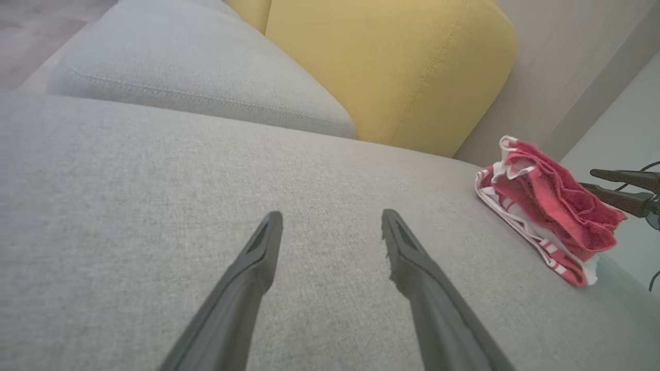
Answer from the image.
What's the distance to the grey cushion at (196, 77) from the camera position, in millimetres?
It's roughly 412 mm from the lens.

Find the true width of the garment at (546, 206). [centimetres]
Something like 8.3 cm.

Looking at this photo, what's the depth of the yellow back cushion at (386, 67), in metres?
I'd estimate 0.589 m.

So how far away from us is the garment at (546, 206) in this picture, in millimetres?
257 mm or so.

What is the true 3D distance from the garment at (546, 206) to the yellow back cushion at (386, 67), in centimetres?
46.7 cm

